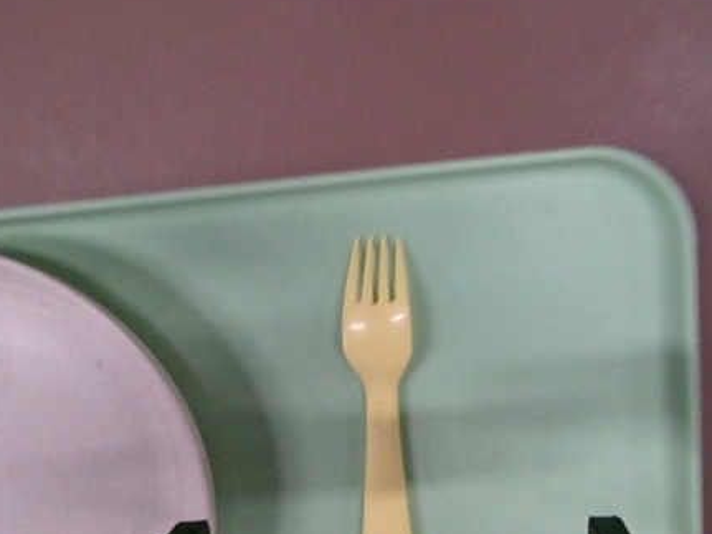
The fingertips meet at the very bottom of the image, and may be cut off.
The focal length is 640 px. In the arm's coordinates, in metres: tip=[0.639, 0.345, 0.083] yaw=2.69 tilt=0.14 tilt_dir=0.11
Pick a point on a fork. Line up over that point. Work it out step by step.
Fork: pixel (382, 424)
Spot straight below the gripper: (437, 412)
Offset right in the image: about -0.020 m
Offset up in the image: about -0.003 m
Image right, in the arm's axes = (cos(yaw), sin(yaw)) = (cos(2.69), sin(2.69)) = (-0.900, 0.436)
Image up, in the arm's axes = (-sin(yaw), cos(yaw)) = (-0.436, -0.900)
Move = offset right * image right + offset up * image up = -0.020 * (-0.900, 0.436) + (-0.003) * (-0.436, -0.900) = (0.019, -0.006) m
Goal = tip + move = (0.639, 0.345) + (0.019, -0.006) = (0.658, 0.339) m
Distance to move = sqrt(0.019^2 + (-0.006)^2) = 0.01992 m
Lined up before moving (within 0.02 m)? 0.01992 < 0.02, so yes
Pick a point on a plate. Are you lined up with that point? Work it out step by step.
Plate: pixel (43, 424)
Spot straight below the gripper: (437, 412)
Offset right in the image: about -0.161 m
Offset up in the image: about -0.008 m
Image right, in the arm's axes = (cos(yaw), sin(yaw)) = (cos(2.69), sin(2.69)) = (-0.900, 0.436)
Image up, in the arm's axes = (-sin(yaw), cos(yaw)) = (-0.436, -0.900)
Move = offset right * image right + offset up * image up = -0.161 * (-0.900, 0.436) + (-0.008) * (-0.436, -0.900) = (0.148, -0.063) m
Goal = tip + move = (0.639, 0.345) + (0.148, -0.063) = (0.787, 0.282) m
Distance to move = sqrt(0.148^2 + (-0.063)^2) = 0.161 m
Lined up (within 0.02 m)? 0.161 >= 0.02, so no
